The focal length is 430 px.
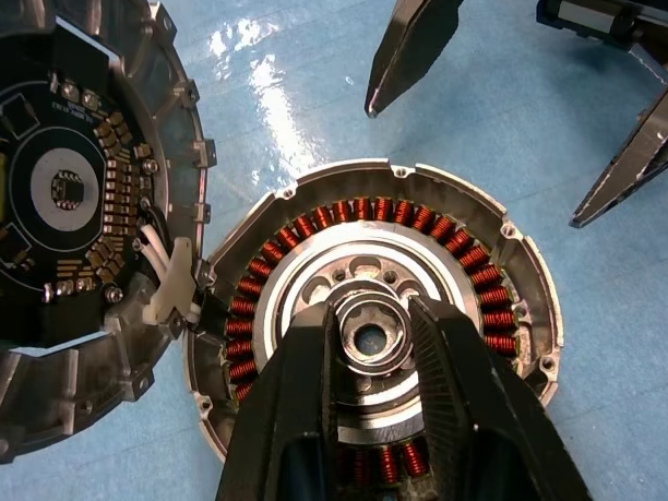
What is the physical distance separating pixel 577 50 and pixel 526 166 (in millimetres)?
59

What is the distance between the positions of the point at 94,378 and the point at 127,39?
0.071 meters

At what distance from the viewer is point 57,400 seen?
0.078 m

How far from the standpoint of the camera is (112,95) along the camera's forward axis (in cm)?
9.2

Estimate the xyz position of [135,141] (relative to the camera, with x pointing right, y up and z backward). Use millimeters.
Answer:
(-46, 25, -100)

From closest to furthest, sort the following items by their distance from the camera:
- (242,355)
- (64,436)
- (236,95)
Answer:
(64,436) → (242,355) → (236,95)

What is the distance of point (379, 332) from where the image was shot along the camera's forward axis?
0.358ft

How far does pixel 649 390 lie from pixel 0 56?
174mm

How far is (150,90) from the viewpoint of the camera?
98mm

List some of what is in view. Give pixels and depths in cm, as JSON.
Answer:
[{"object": "spoked rotor", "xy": [369, 342], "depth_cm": 10.8}]

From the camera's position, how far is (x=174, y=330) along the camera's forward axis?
10.7cm

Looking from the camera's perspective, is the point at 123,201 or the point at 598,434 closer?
the point at 123,201

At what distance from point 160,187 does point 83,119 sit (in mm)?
25

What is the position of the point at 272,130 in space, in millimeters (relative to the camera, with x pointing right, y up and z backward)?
(-26, 50, -182)

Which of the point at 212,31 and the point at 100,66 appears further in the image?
the point at 212,31

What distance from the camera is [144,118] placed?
9.9 centimetres

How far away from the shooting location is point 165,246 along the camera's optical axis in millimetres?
107

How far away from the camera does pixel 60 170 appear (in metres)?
0.082
